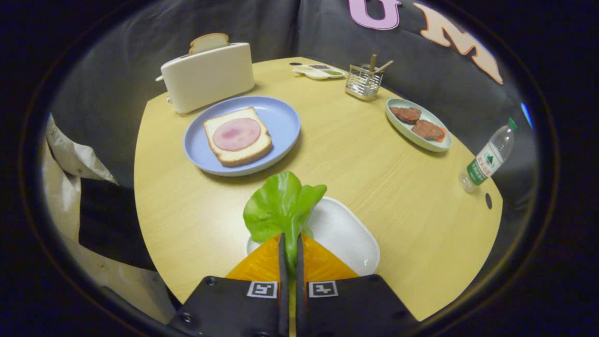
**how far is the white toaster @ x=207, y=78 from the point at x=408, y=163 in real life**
around 48.0 cm

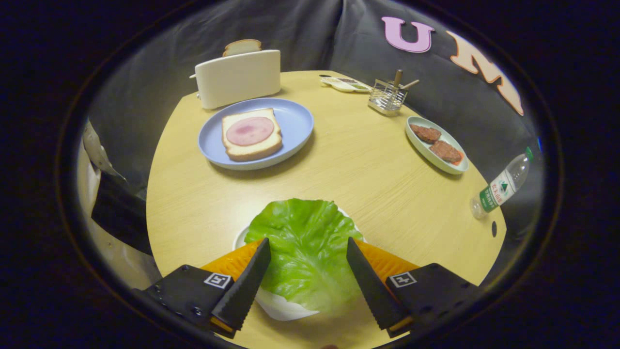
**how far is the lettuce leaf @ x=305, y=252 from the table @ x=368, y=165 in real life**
around 19.5 cm

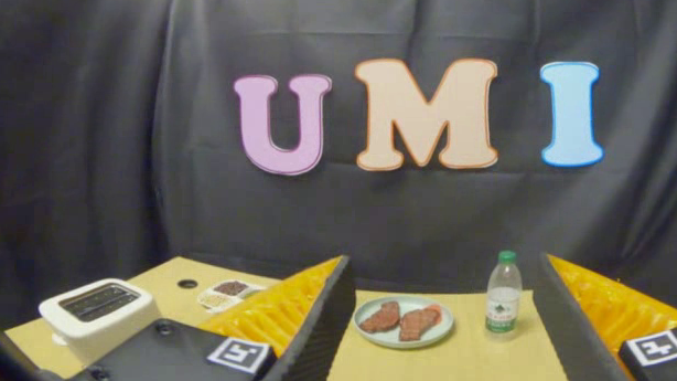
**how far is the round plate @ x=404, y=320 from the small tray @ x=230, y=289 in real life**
around 42.6 cm

